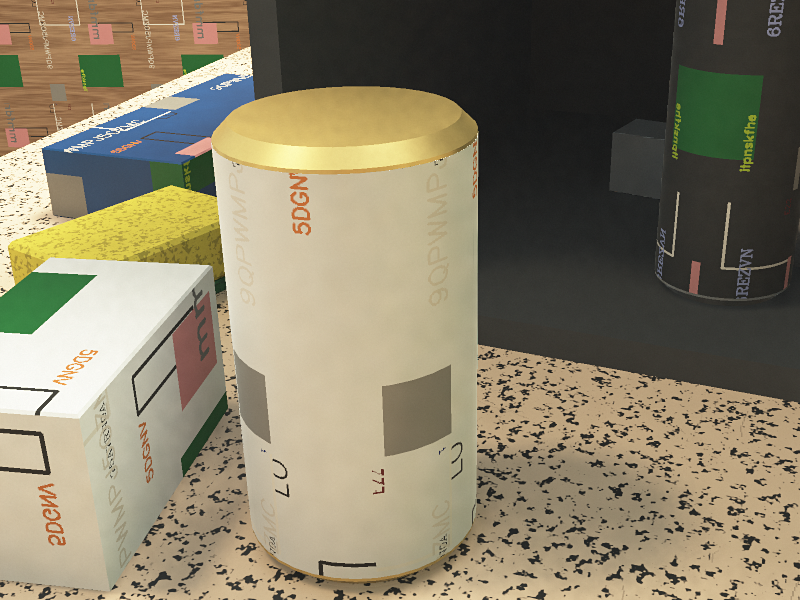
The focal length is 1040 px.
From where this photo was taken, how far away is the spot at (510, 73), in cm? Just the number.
64.1
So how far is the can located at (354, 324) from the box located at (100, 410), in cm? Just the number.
7.5
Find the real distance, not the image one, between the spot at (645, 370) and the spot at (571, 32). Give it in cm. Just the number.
33.4
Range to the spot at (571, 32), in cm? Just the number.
65.5
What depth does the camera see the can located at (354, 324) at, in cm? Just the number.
24.6
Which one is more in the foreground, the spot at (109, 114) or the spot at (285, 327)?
spot at (285, 327)
